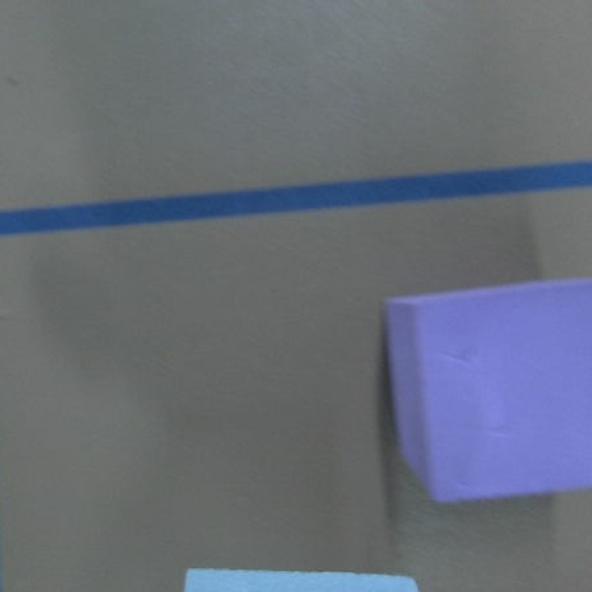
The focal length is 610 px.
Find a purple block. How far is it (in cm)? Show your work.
Location: (517, 382)
Endpoints: (508, 286), (527, 494)
Span in the image = √((527 - 508)² + (494 - 286)²) = 209 px
Actual span ≈ 6.0 cm
Distance from the camera = focal length × actual span / span in the image = 610 × 6.0 / 209 = 17.5 cm
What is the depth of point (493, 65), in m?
0.230
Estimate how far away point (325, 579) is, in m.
0.147
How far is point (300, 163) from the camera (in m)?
0.236
